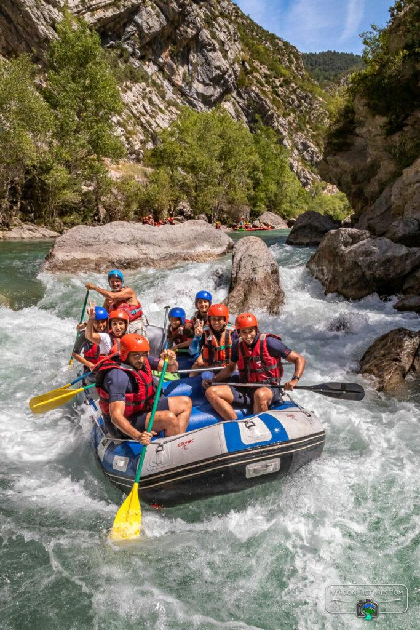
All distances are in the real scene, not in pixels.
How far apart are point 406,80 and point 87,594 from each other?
1652 centimetres

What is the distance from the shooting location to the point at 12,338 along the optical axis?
7.67 meters

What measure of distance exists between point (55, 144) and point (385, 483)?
2140 cm

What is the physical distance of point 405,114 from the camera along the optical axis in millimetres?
14555

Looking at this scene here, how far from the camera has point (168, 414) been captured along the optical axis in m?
3.77

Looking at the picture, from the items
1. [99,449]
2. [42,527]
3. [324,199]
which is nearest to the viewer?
[42,527]

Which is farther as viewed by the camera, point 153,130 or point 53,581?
point 153,130

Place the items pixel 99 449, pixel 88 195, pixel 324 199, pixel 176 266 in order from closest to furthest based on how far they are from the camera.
pixel 99 449, pixel 176 266, pixel 88 195, pixel 324 199

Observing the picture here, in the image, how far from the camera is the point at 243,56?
216 ft

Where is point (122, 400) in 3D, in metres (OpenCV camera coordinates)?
(-0.76, 0.73, 3.54)

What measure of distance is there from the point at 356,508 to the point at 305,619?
1227mm

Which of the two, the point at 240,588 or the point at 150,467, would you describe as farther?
the point at 150,467

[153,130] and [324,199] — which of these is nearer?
[153,130]

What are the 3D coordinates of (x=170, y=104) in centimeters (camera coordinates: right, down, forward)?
(-468, -2458, 4822)

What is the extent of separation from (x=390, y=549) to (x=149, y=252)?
34.8 feet

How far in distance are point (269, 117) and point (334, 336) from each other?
6711 cm

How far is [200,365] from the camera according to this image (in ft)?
16.3

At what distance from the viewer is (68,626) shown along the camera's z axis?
101 inches

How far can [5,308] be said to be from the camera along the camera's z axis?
9.01m

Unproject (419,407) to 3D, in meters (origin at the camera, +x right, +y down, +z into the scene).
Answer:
(2.68, 1.18, 5.27)

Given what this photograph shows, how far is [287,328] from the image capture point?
8445 mm

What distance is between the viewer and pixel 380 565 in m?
3.07

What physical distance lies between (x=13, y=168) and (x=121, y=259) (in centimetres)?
1026
